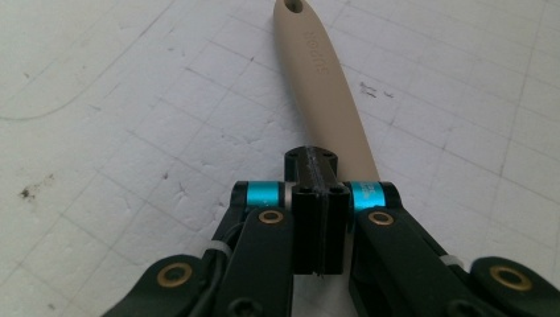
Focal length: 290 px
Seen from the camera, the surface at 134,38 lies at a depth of 5.5 in.
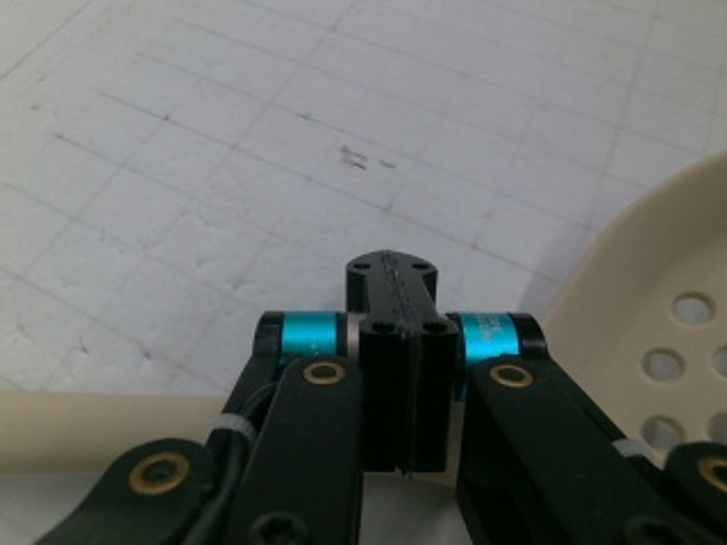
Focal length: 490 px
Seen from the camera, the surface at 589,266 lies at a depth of 4.1 in.
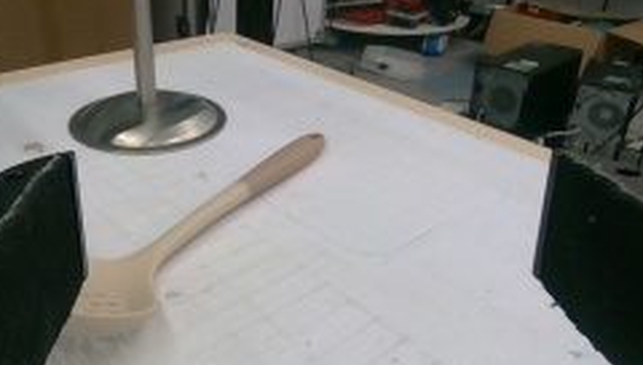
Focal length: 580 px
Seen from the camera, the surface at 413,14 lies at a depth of 137.6 in.
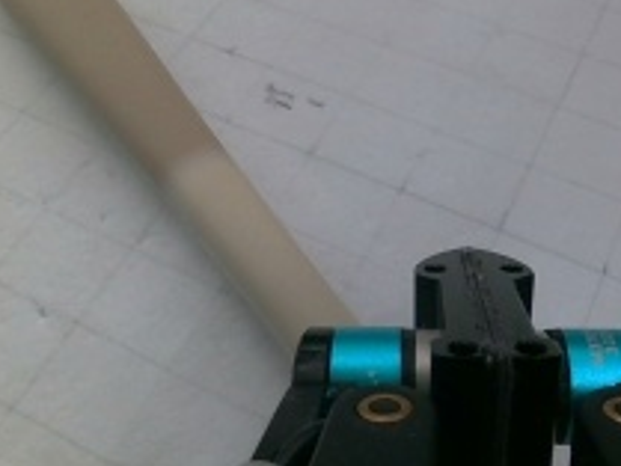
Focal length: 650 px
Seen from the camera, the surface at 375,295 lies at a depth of 5.3 in.
